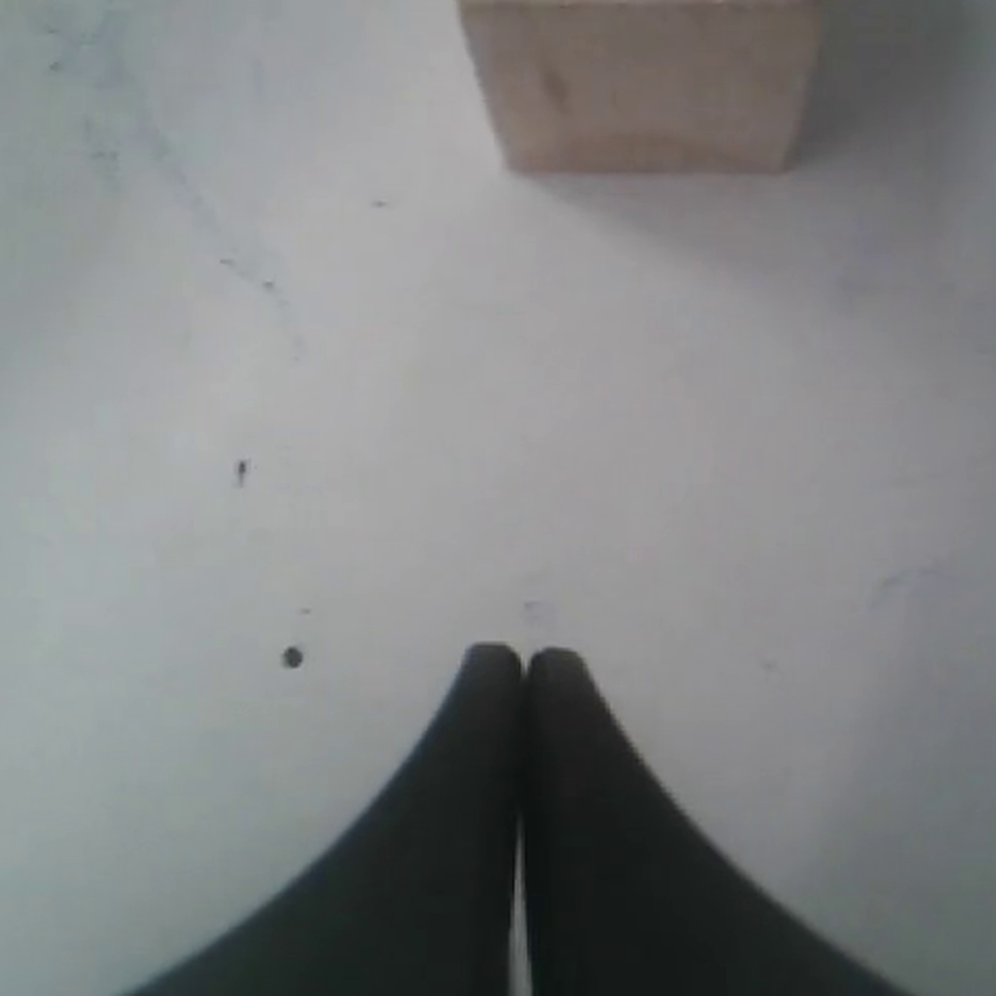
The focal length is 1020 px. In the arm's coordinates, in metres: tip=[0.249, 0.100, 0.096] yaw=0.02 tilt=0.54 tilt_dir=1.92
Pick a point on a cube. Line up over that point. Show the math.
Cube: at (598, 84)
Spot straight below the gripper: (598, 675)
Offset right in the picture: about 0.002 m
Offset up in the picture: about 0.114 m
Picture right, in the arm's axes = (cos(yaw), sin(yaw)) = (cos(0.02), sin(0.02)) = (1.000, 0.020)
Picture up, in the arm's axes = (-sin(yaw), cos(yaw)) = (-0.020, 1.000)
Move = offset right * picture right + offset up * picture up = 0.002 * (1.000, 0.020) + 0.114 * (-0.020, 1.000) = (0.000, 0.114) m
Goal = tip + move = (0.249, 0.100) + (0.000, 0.114) = (0.249, 0.214) m
Length of the move = sqrt(0.000^2 + 0.114^2) = 0.114 m
Lined up before the move (within 0.02 m)? 0.114 >= 0.02, so no
